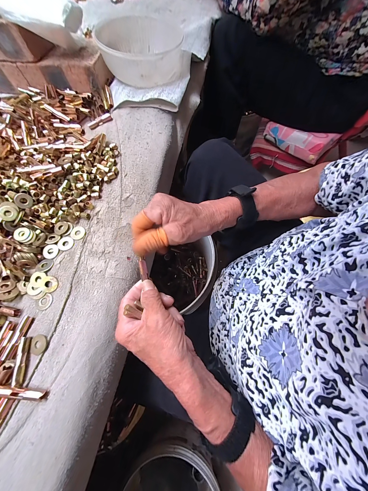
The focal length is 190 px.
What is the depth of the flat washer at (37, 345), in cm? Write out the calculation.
Edge pixels: (38, 334), (38, 355)
Real size ≈ 2.6 cm
Size in pixels = 355 − 334 = 21 px
Distance = focal length × real size / size in pixels = 190 × 2.6 / 21 = 23.5 cm
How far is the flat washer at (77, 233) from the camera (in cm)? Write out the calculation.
Edge pixels: (70, 233), (85, 233)
Real size ≈ 2.3 cm
Size in pixels = 85 − 70 = 15 px
Distance = focal length × real size / size in pixels = 190 × 2.3 / 15 = 29.1 cm
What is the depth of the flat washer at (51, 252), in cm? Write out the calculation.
Edge pixels: (42, 252), (58, 251)
Real size ≈ 2.3 cm
Size in pixels = √((58 − 42)² + (252 − 251)²) = 16 px
Distance = focal length × real size / size in pixels = 190 × 2.3 / 16 = 27.3 cm
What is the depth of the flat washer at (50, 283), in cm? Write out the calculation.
Edge pixels: (51, 276), (51, 293)
Real size ≈ 2.3 cm
Size in pixels = 293 − 276 = 17 px
Distance = focal length × real size / size in pixels = 190 × 2.3 / 17 = 25.7 cm
